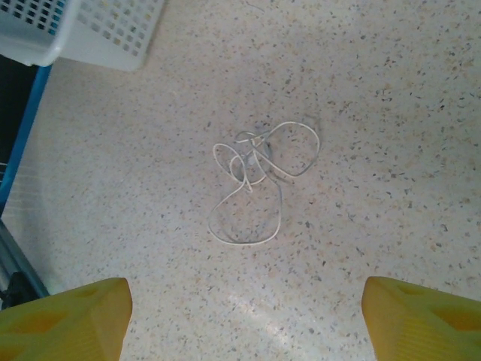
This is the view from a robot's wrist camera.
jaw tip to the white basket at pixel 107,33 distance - 12.0 inches
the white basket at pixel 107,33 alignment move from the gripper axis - left 5.4 inches; up 3.1 inches
